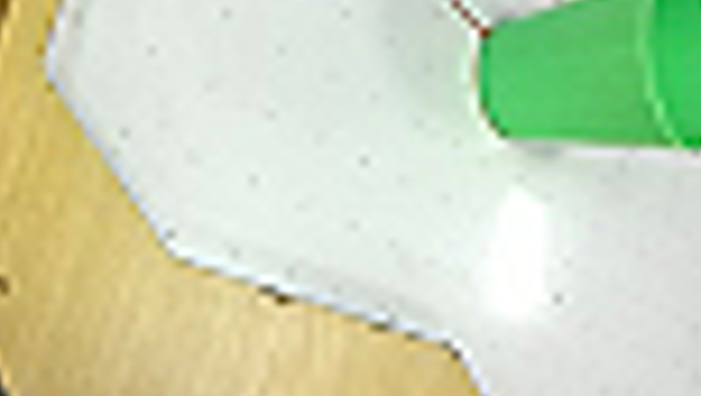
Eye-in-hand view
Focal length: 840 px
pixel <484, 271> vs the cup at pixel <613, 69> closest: cup at pixel <613, 69>
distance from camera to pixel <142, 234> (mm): 236
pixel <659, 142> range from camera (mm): 330
